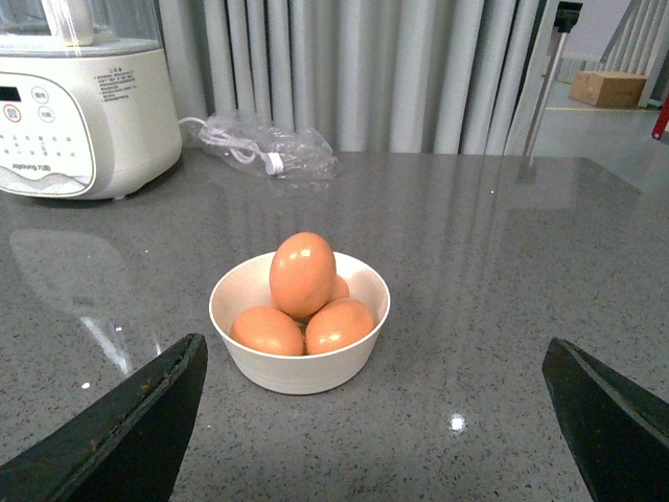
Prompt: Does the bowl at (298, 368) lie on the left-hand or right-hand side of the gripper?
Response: Left.

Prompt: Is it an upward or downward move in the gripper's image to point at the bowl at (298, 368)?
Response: Down.

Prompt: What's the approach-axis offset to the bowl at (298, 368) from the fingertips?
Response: About 9.7 cm.

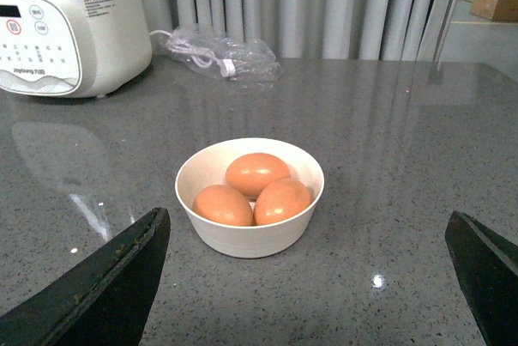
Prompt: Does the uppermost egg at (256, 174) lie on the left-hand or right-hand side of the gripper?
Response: Left.

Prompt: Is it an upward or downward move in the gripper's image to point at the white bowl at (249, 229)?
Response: Down.

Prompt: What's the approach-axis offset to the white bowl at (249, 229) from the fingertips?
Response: About 9.3 cm.

